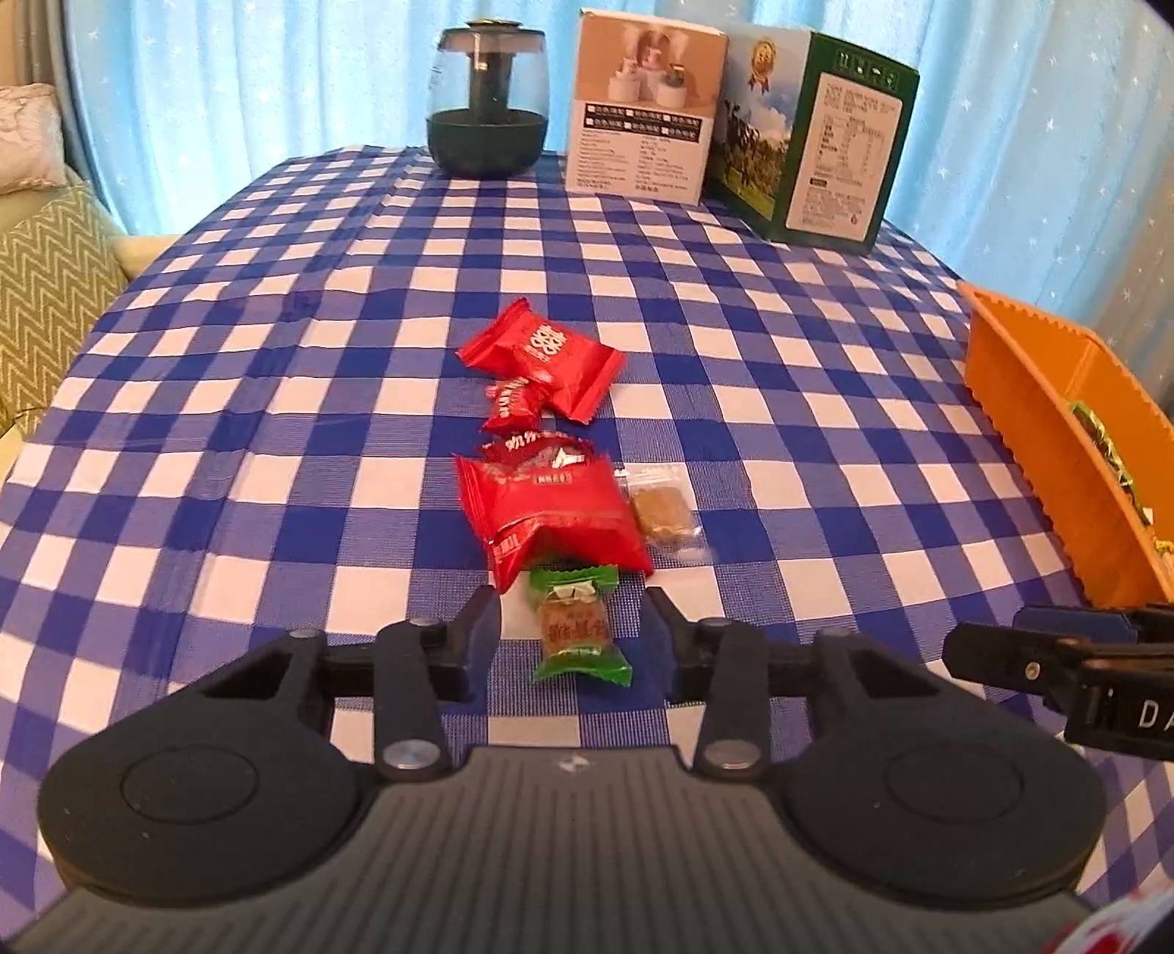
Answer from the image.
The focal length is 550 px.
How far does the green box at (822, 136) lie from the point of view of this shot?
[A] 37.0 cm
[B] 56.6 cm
[A]

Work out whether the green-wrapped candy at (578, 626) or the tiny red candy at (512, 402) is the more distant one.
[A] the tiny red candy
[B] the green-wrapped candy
[A]

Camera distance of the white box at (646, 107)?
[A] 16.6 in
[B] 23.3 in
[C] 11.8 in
[A]

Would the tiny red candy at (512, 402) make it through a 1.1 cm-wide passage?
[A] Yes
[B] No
[B]

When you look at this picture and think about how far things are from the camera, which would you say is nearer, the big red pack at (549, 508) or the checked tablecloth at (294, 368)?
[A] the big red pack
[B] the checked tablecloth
[A]

